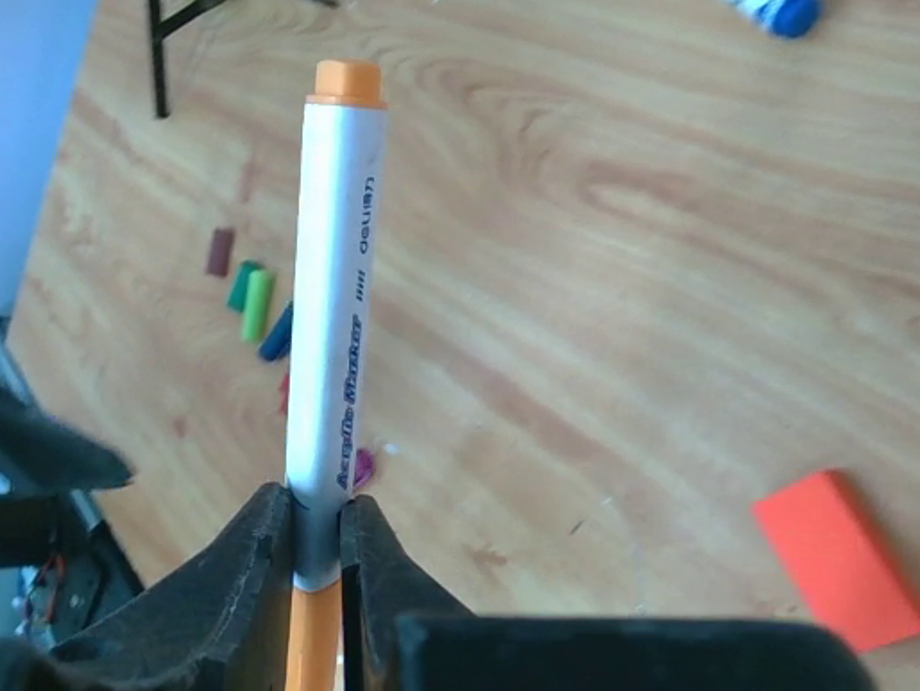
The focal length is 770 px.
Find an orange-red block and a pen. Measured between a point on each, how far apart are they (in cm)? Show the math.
Orange-red block: pixel (827, 539), depth ≈ 22.5 cm
Pen: pixel (342, 110), depth ≈ 11.5 cm
Difference in the image plane ≈ 16.5 cm
Depth difference = 22.5 - 11.5 = 11.0 cm
Distance = √(difference in the image plane² + depth difference²) = √(16.5² + 11.0²) = 19.8 cm
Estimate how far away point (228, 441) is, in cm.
47.8
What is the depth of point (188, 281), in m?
0.523
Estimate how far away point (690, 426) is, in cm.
26.9
